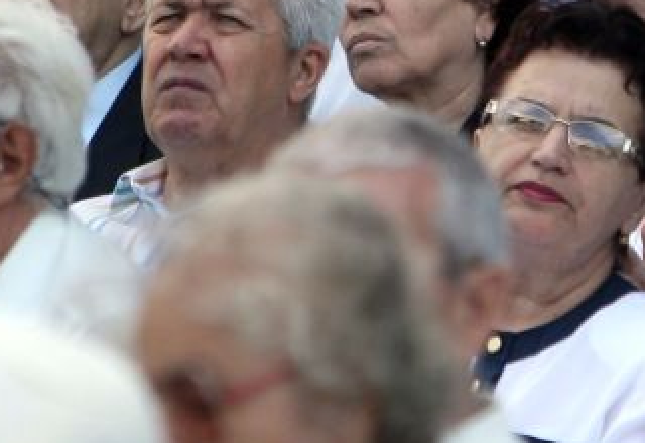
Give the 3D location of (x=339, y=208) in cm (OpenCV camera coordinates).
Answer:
(2, -2, 849)

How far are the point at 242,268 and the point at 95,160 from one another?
6833 millimetres

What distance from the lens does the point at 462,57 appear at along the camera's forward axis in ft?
48.6

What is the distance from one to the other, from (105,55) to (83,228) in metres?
3.43

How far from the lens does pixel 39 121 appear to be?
1203 cm

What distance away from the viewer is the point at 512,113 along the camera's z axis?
13165 millimetres

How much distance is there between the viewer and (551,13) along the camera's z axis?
1349 cm

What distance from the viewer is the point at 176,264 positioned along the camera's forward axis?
8.48m

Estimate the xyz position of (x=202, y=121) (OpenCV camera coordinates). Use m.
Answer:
(-0.23, -0.19, 14.02)

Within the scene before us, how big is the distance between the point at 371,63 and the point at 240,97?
29.8 inches

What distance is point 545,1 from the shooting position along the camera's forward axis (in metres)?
13.8

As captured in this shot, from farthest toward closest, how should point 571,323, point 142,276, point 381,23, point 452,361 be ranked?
point 381,23, point 571,323, point 142,276, point 452,361

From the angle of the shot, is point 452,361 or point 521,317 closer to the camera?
point 452,361

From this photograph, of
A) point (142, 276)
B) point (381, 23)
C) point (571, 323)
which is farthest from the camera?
point (381, 23)

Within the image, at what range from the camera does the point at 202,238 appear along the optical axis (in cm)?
846

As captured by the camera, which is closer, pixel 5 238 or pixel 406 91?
pixel 5 238

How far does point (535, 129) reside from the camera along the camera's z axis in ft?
43.0

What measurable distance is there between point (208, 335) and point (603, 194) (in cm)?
464

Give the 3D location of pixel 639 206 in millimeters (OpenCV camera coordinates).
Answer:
(571, -27, 13132)

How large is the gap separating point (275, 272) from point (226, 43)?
581 centimetres

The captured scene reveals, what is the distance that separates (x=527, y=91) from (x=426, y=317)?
4702 mm

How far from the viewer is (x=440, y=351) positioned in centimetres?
853

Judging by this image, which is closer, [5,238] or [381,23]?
[5,238]
